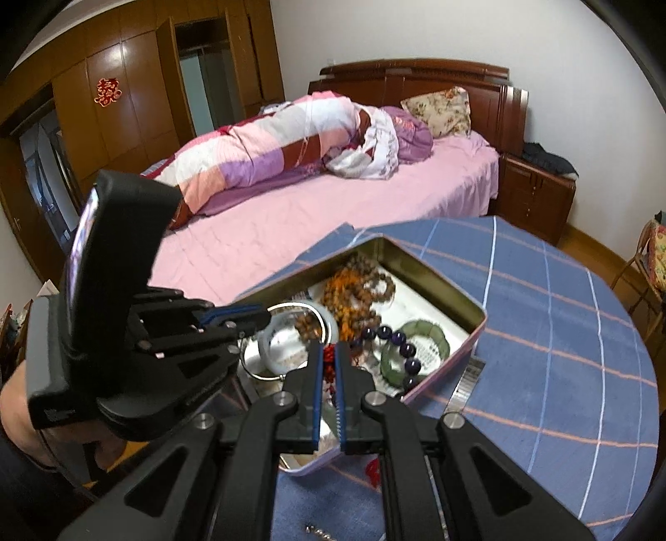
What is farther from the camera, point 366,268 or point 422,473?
point 366,268

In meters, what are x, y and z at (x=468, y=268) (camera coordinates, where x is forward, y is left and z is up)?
(0.276, -0.175, 0.020)

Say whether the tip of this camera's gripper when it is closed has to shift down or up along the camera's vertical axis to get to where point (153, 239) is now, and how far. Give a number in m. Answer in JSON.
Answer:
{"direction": "up", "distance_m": 0.051}

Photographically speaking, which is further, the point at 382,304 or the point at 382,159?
the point at 382,159

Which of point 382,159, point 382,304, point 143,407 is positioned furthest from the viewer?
point 382,159

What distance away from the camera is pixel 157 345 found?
107 millimetres

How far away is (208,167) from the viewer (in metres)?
0.736

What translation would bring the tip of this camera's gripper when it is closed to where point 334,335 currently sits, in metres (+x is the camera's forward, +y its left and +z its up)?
(0.077, -0.008, -0.005)

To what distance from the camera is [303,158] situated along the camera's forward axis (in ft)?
2.814

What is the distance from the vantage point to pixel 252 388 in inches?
7.76

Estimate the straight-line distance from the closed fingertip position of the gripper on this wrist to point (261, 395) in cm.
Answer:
9.9

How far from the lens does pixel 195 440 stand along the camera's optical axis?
0.054 m

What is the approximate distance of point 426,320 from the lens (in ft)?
0.708

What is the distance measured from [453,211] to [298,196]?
576 millimetres

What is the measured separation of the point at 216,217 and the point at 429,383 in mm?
826

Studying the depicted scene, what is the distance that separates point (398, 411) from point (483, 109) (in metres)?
1.836

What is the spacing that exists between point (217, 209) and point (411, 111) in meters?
1.406

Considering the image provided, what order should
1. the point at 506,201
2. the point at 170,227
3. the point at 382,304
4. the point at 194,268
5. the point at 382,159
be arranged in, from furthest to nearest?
the point at 506,201 > the point at 382,159 > the point at 170,227 > the point at 194,268 > the point at 382,304

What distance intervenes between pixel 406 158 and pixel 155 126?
7.857 feet

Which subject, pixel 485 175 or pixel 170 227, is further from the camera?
pixel 485 175

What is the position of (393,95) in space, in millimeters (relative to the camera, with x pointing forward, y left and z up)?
(1493, -527, 1432)

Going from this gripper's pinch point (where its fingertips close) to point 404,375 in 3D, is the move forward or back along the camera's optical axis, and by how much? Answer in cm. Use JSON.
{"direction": "forward", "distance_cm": 5.0}

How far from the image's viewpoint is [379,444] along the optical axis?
63 millimetres

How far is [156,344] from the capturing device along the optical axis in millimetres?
106

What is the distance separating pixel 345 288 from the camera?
0.244 metres

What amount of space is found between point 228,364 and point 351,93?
2.370 m

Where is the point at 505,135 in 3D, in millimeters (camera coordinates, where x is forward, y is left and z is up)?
(1082, -1130, 932)
